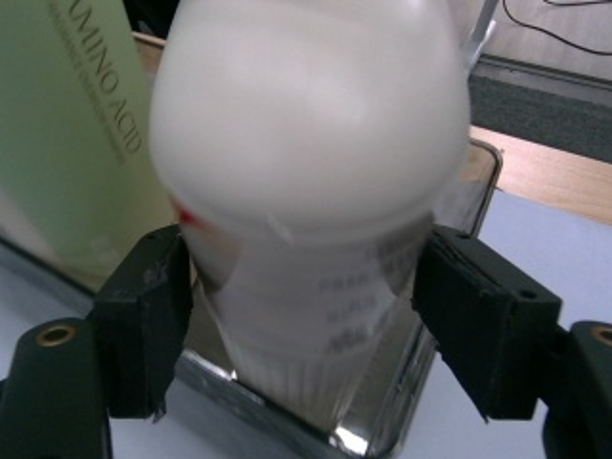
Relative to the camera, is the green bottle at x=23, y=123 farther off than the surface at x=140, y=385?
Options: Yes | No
Yes
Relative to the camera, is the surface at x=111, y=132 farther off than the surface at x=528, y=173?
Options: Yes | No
No
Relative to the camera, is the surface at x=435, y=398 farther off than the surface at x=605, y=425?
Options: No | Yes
Yes
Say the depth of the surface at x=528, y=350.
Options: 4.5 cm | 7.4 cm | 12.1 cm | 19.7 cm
7.4 cm
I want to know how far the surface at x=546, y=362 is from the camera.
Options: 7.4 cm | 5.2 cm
7.4 cm
